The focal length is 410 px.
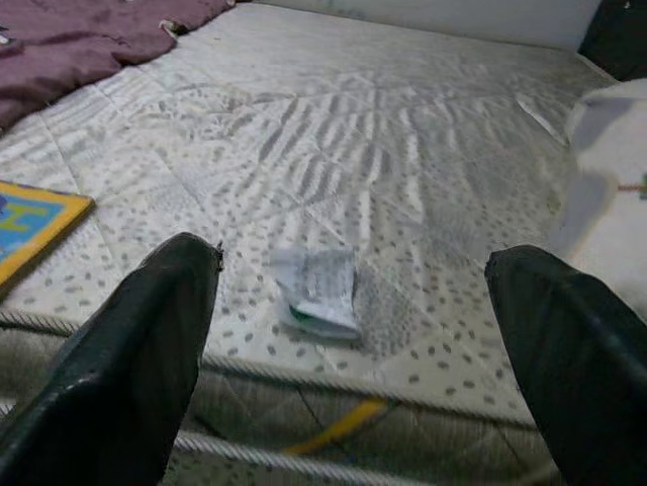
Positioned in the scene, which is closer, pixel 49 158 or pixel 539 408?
pixel 539 408

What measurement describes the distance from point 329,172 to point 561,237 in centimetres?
27.1

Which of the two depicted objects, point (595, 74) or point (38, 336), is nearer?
point (38, 336)

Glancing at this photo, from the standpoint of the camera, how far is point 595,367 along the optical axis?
6.5 centimetres

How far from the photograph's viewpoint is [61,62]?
0.65 meters

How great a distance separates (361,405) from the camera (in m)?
0.29

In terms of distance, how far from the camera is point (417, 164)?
57.5 centimetres

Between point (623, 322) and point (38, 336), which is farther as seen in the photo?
point (38, 336)

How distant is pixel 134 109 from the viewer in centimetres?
61.3

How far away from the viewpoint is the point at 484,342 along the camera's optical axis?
33.5cm

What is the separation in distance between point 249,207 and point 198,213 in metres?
0.05

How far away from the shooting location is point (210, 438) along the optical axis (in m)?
0.30

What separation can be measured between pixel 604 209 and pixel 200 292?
1.198ft

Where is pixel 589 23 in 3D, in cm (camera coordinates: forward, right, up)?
(121.9, 79.8, 64.8)

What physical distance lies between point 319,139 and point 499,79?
0.61 m

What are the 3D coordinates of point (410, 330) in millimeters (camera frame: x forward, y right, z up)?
(337, 73, -73)

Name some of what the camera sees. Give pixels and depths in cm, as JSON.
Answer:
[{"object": "wrapper", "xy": [318, 290], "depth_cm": 34.1}]

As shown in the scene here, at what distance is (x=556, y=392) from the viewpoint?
0.07 m
